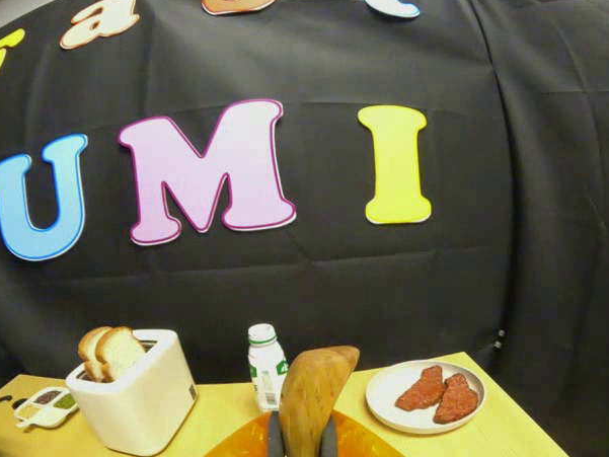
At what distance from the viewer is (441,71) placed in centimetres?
71.8

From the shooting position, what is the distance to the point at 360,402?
18.93 inches

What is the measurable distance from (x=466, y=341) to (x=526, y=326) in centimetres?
17.9

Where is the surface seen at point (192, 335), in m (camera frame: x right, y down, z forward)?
(-0.254, 0.268, 0.664)

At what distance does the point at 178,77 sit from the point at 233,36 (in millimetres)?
175

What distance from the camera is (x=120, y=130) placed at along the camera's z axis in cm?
62.0

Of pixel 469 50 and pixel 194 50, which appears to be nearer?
pixel 194 50

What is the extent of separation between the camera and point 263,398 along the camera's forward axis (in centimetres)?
42.2

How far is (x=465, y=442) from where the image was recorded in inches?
12.85

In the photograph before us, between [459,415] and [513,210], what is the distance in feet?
2.08

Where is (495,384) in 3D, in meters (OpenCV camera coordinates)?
(0.350, 0.306, 0.453)

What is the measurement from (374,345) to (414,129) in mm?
588

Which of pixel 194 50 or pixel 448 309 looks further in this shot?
pixel 448 309

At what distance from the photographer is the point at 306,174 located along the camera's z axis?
682mm

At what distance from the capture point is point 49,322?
0.60 metres

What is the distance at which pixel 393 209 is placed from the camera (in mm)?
709

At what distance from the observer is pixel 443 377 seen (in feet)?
1.58

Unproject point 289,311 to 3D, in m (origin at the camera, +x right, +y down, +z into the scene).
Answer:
(-0.033, 0.205, 0.689)

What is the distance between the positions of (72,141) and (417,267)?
87.8 cm

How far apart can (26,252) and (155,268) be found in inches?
14.30
